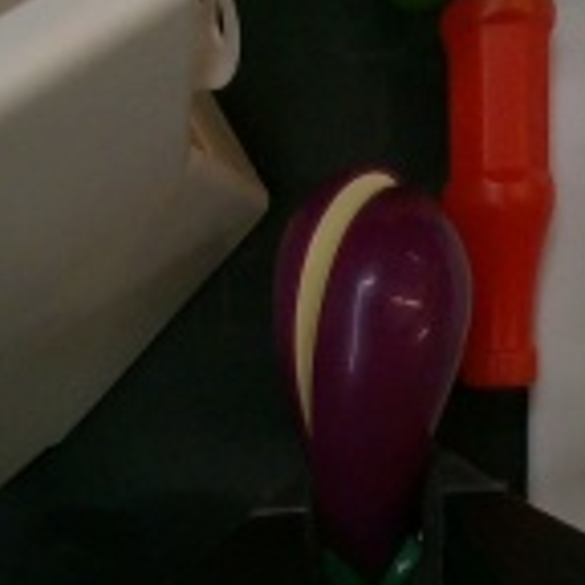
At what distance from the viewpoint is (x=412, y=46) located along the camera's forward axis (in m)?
0.198

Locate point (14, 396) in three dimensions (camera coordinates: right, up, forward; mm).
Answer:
(-69, -20, 163)

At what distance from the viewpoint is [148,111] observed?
0.122m

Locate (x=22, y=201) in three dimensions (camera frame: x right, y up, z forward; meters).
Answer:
(-0.045, 0.011, 0.112)

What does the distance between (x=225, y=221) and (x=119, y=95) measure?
0.244 ft

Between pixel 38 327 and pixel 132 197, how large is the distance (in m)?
0.032

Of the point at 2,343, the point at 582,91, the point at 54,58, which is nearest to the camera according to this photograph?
the point at 54,58

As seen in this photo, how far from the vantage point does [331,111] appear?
0.668 feet

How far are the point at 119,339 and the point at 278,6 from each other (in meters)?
0.091

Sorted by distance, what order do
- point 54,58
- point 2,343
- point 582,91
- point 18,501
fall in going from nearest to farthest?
point 54,58, point 2,343, point 582,91, point 18,501

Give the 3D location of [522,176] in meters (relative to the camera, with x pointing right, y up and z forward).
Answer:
(0.061, 0.023, 0.167)

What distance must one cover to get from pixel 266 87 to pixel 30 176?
11.0 cm

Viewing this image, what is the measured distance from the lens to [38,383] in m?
0.169

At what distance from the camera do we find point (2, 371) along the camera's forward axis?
148mm

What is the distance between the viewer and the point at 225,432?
0.212 m

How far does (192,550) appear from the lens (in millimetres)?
213

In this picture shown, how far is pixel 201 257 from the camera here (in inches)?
7.51

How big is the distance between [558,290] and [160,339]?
127mm

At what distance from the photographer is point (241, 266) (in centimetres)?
21.0

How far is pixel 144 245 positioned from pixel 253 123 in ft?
0.212

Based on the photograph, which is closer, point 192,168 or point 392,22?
point 192,168

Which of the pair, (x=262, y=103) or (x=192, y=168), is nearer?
(x=192, y=168)

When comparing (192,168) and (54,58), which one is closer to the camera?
(54,58)
